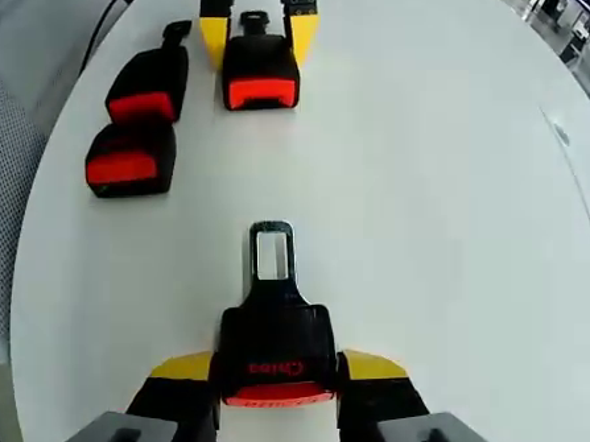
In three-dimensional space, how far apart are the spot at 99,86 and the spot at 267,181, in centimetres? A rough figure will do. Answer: 19 centimetres
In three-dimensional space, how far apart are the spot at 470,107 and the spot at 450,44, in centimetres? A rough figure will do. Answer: 16 centimetres
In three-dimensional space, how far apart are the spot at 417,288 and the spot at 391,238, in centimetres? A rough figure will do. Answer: 3 centimetres
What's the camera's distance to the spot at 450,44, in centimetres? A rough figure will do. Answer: 30 centimetres
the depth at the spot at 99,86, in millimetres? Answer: 185 millimetres
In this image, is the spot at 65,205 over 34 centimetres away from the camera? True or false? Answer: false
